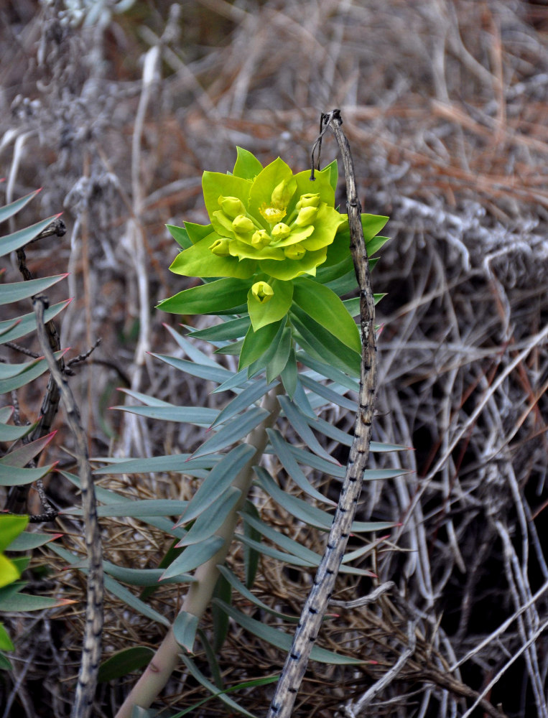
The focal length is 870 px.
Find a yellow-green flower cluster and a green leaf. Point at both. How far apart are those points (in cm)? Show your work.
Yellow-green flower cluster: at (263, 224), depth ≈ 32.2 cm
Green leaf: at (285, 639), depth ≈ 34.4 cm
Gap across the image ≈ 16.1 cm
Depth gap = 34.4 - 32.2 = 2.2 cm
Distance = √(gap across the image² + depth gap²) = √(16.1² + 2.2²) = 16.2 cm
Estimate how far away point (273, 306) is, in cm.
30.7
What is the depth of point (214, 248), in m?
0.30
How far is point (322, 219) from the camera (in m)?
0.31
